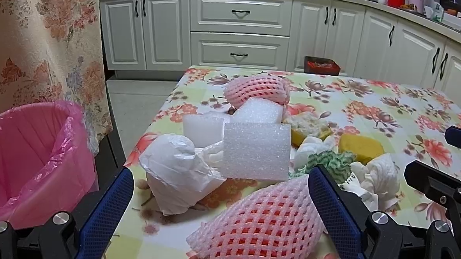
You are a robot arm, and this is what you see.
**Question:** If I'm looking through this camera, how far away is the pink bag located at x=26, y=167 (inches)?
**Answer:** 11.9 in

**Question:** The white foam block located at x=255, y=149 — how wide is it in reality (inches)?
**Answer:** 2.4 in

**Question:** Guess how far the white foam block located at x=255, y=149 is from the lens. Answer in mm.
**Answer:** 211 mm

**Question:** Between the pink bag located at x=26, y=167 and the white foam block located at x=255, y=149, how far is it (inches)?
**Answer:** 15.0 in

